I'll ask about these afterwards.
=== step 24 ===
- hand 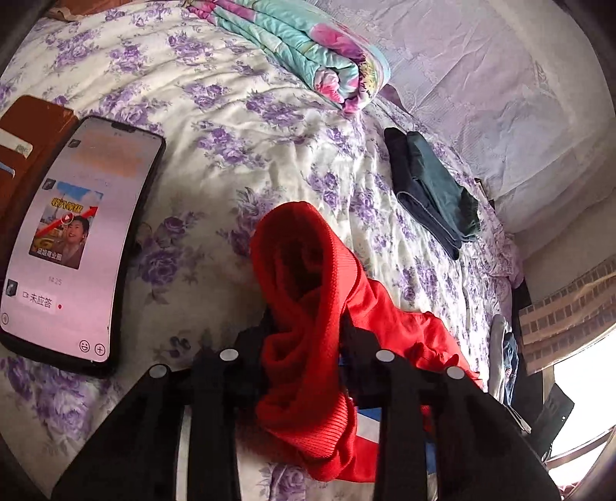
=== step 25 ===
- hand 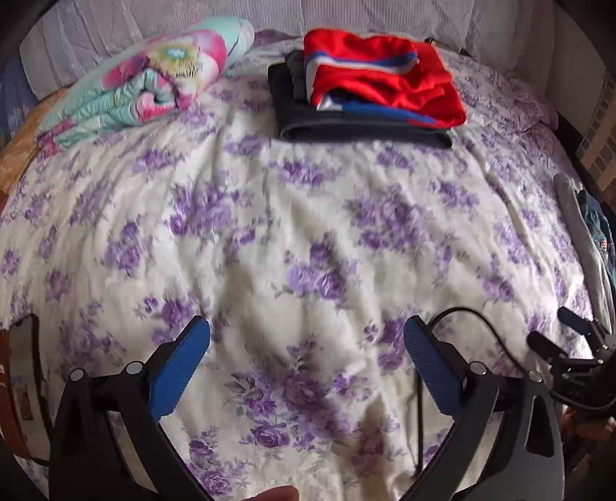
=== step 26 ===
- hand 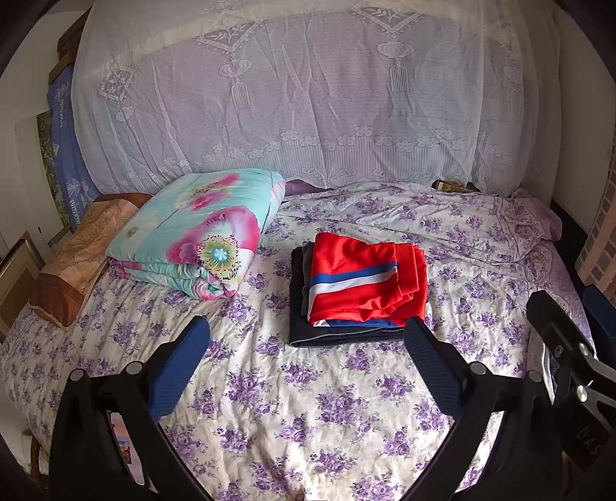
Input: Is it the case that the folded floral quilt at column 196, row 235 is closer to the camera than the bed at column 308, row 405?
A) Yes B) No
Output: B) No
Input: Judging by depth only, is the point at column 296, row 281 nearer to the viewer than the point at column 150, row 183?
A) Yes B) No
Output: A) Yes
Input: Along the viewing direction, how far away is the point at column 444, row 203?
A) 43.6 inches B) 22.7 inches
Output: B) 22.7 inches
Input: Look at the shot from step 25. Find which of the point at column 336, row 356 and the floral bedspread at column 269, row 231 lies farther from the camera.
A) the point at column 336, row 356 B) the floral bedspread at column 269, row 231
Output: B) the floral bedspread at column 269, row 231
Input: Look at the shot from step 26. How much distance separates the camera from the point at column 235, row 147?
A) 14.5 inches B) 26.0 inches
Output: B) 26.0 inches
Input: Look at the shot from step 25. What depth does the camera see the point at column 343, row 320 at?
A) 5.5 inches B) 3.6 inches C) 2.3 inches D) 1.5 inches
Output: A) 5.5 inches
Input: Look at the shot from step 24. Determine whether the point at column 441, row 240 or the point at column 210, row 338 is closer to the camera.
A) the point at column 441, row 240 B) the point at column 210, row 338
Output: B) the point at column 210, row 338
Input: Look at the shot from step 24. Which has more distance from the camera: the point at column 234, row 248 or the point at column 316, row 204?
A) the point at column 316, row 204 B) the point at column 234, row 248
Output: A) the point at column 316, row 204
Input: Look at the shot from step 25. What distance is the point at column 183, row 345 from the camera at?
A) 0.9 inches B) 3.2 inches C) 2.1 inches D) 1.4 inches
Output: B) 3.2 inches
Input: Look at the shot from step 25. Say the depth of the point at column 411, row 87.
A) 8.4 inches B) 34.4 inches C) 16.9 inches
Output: A) 8.4 inches
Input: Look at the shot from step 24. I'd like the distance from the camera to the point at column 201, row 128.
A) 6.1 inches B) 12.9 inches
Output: A) 6.1 inches
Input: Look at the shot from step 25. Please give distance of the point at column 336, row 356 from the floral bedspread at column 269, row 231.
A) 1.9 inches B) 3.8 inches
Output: B) 3.8 inches
